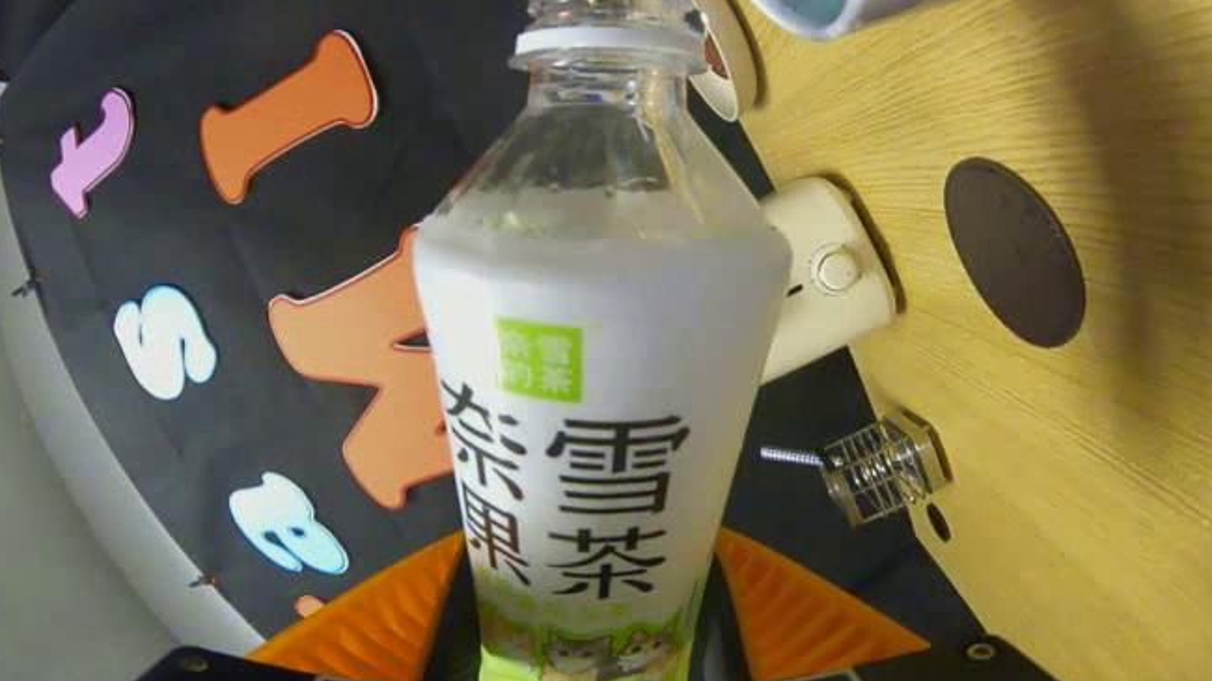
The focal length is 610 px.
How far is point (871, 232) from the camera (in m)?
0.39
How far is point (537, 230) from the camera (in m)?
0.08
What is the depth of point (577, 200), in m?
0.08
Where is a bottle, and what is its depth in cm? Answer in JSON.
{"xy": [601, 250], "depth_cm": 7.5}
